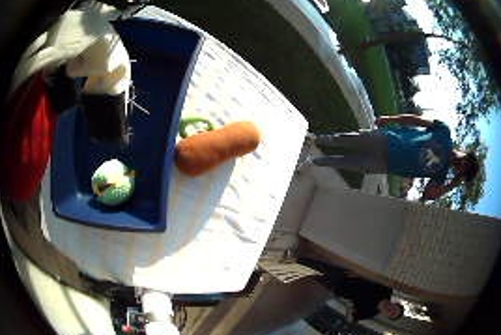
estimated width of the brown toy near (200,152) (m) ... 0.067
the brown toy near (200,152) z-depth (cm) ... 25.0
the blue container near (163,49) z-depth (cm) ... 23.3
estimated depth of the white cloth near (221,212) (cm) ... 36.3
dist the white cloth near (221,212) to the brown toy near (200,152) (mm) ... 189
